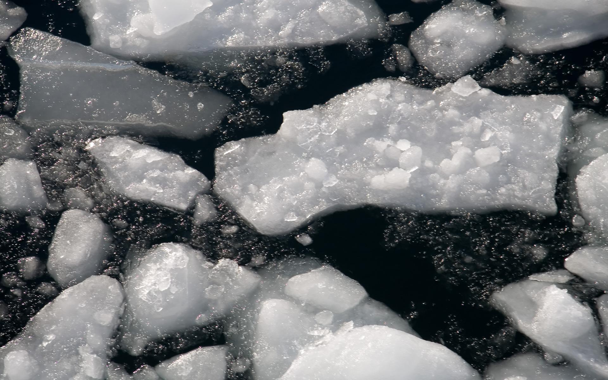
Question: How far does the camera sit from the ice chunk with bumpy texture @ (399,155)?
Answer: About 306 centimeters.

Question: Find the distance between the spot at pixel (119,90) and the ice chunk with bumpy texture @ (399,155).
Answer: About 128 centimeters.

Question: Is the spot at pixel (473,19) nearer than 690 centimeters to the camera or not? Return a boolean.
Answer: True

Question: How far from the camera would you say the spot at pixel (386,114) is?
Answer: About 312 centimeters.

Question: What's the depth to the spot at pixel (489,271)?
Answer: About 306 centimeters.

